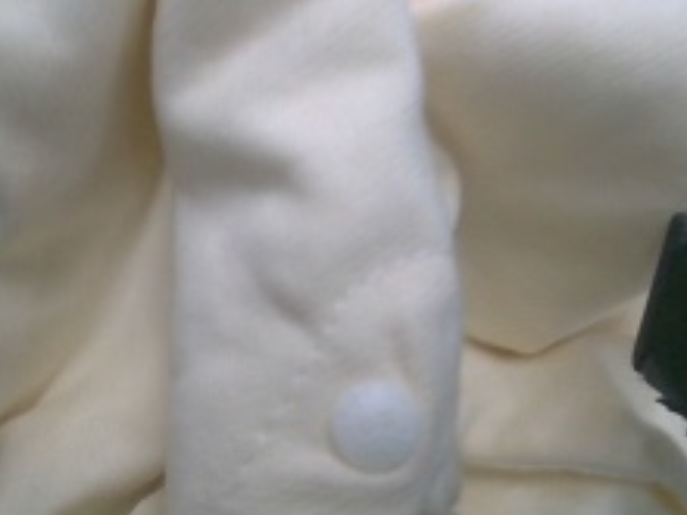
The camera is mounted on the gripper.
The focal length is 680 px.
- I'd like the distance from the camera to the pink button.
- I'd need a view that shows the pink button, and this one doesn't.
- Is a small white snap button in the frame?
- yep
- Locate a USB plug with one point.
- I can't answer that: there isn't a USB plug in the photo.
